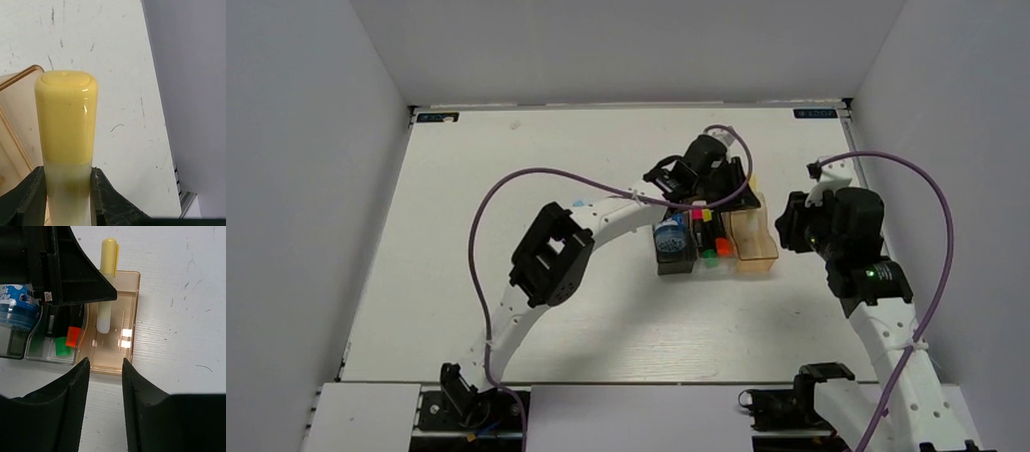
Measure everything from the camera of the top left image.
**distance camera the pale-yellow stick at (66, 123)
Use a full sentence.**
The distance between the lens and the pale-yellow stick at (66, 123) is 111 millimetres.

